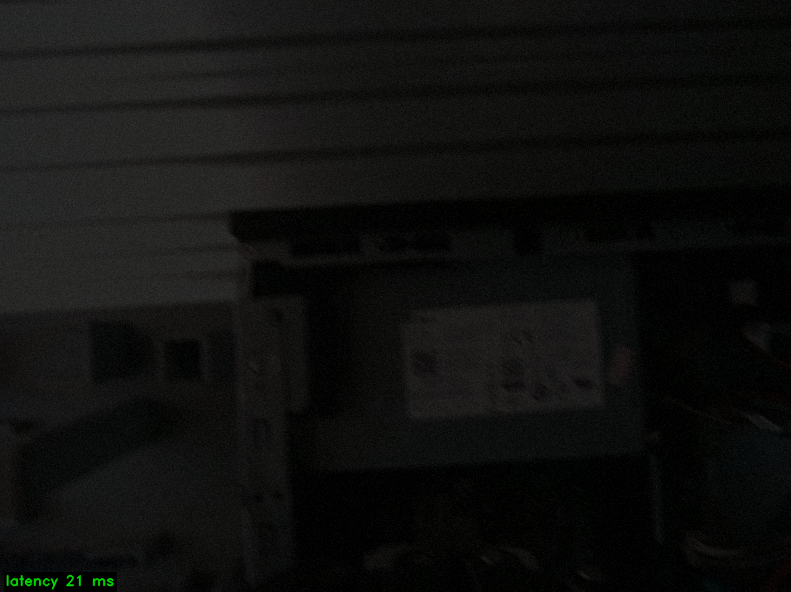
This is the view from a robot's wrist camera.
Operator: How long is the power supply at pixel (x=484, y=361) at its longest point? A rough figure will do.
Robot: 0.12 m
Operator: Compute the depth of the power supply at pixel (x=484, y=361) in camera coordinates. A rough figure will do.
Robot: 0.22 m
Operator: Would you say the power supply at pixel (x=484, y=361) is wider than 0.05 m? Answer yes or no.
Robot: yes
